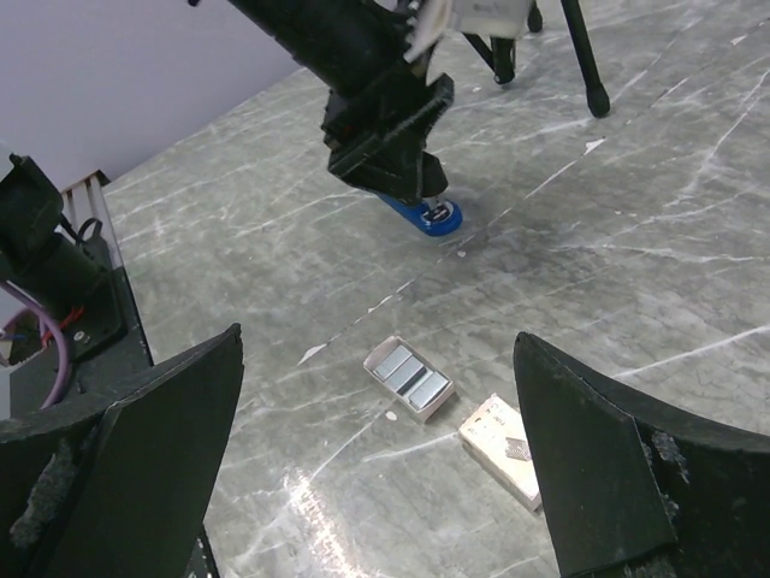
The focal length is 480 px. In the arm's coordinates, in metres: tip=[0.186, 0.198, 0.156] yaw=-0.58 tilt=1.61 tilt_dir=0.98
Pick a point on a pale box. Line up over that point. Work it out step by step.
Pale box: at (504, 449)
Going straight down, the gripper lands at: (474, 501)
Gap right in the image ≈ 0.022 m
Gap up in the image ≈ 0.020 m
Image right, in the arm's axes = (cos(yaw), sin(yaw)) = (cos(-0.58), sin(-0.58)) = (0.836, -0.548)
Image up, in the arm's axes = (-sin(yaw), cos(yaw)) = (0.548, 0.836)
Move = gap right · image right + gap up · image up = 0.022 · (0.836, -0.548) + 0.020 · (0.548, 0.836) = (0.029, 0.005) m
Goal = tip + move = (0.186, 0.198) + (0.029, 0.005) = (0.215, 0.203) m
Length of the move = √(0.029² + 0.005²) = 0.029 m
Lined up to begin with (within 0.02 m)? 0.029 ≥ 0.02, so no
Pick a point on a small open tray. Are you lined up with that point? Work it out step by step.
Small open tray: at (409, 377)
Going straight down, the gripper lands at: (474, 501)
Gap right in the image ≈ -0.031 m
Gap up in the image ≈ 0.075 m
Image right, in the arm's axes = (cos(yaw), sin(yaw)) = (cos(-0.58), sin(-0.58)) = (0.836, -0.548)
Image up, in the arm's axes = (-sin(yaw), cos(yaw)) = (0.548, 0.836)
Move = gap right · image right + gap up · image up = -0.031 · (0.836, -0.548) + 0.075 · (0.548, 0.836) = (0.015, 0.080) m
Goal = tip + move = (0.186, 0.198) + (0.015, 0.080) = (0.201, 0.278) m
Length of the move = √(0.015² + 0.080²) = 0.081 m
Lined up (within 0.02 m)? 0.081 ≥ 0.02, so no
